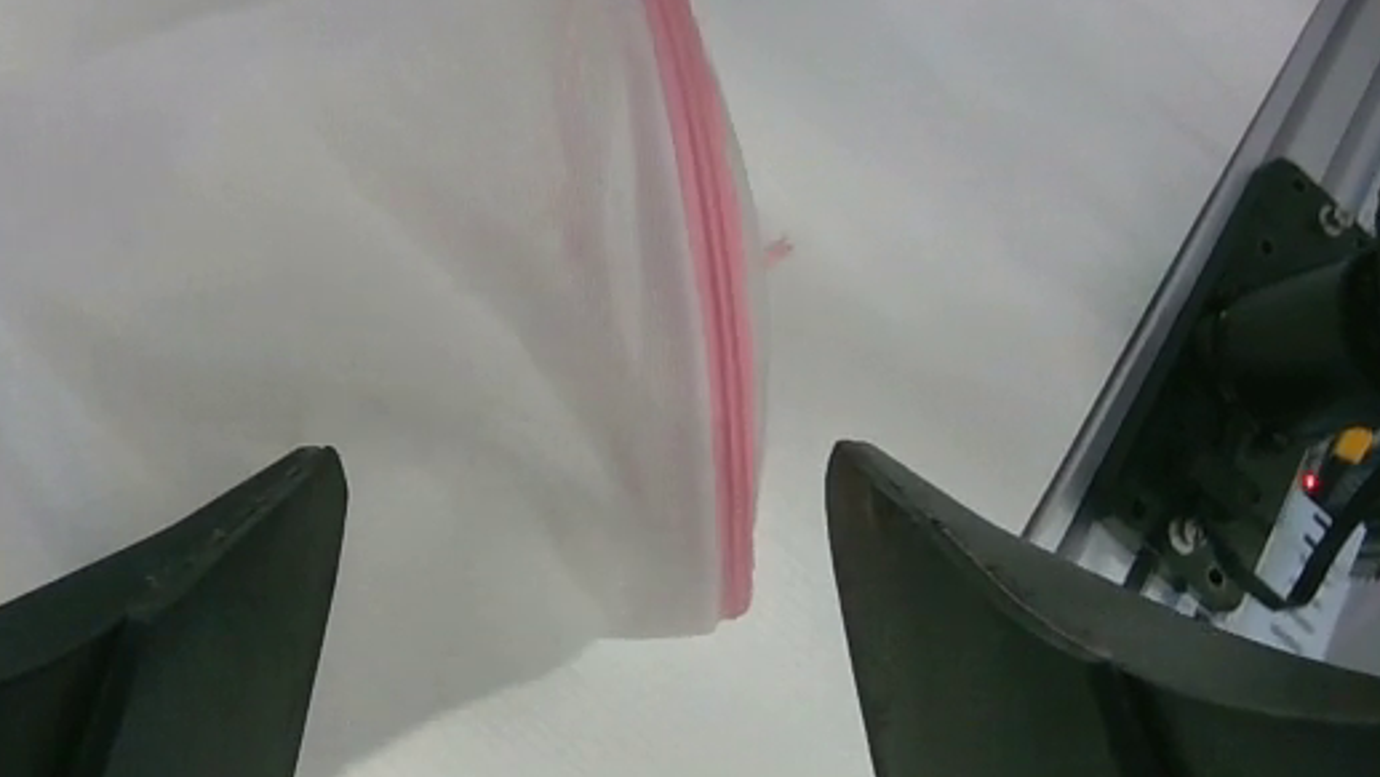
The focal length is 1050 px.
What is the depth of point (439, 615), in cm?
30.5
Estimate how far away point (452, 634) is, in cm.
30.5
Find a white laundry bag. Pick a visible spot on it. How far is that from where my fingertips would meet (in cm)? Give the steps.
Where the fingertips would meet: pixel (580, 472), depth ≈ 14.9 cm
White laundry bag: pixel (409, 214), depth ≈ 32.8 cm
Ahead = object depth - fingertip depth = 32.8 - 14.9 = 17.9 cm
Right of the fingertips ≈ -5.3 cm
Down from the fingertips ≈ -5.8 cm
Distance = sqrt(ahead^2 + right^2 + down^2) = sqrt(17.9^2 + (-5.3)^2 + (-5.8)^2) = 19.5 cm
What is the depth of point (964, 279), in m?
0.393
